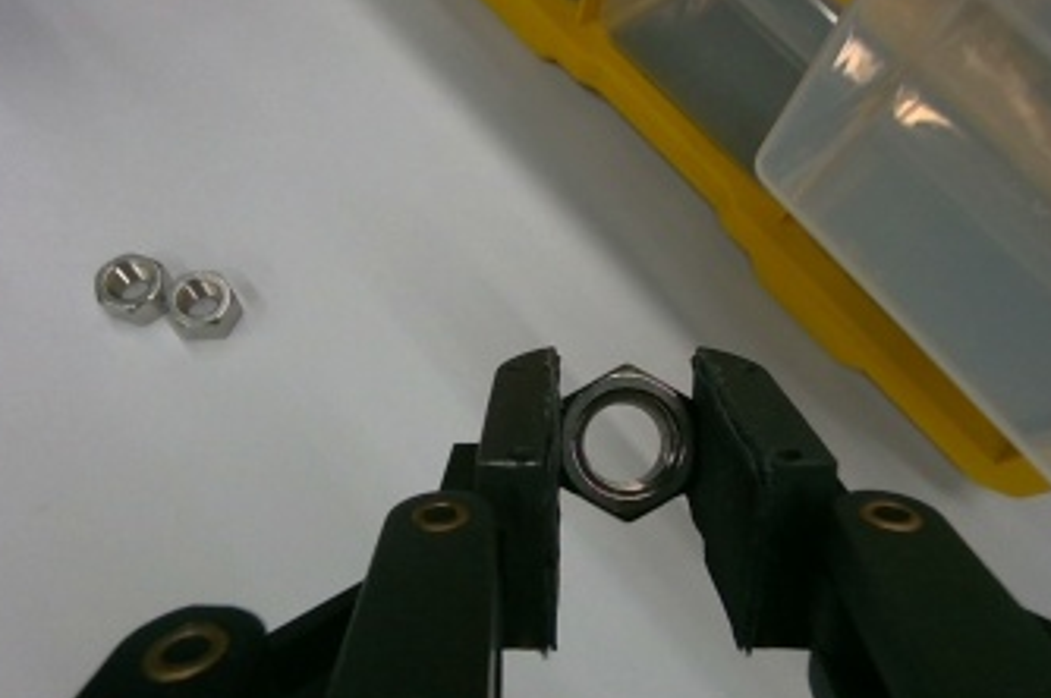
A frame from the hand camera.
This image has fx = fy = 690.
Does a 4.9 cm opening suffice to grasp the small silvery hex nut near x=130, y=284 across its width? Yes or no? yes
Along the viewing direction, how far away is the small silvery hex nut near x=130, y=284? The small silvery hex nut near x=130, y=284 lies at roughly 23.8 cm from the camera.
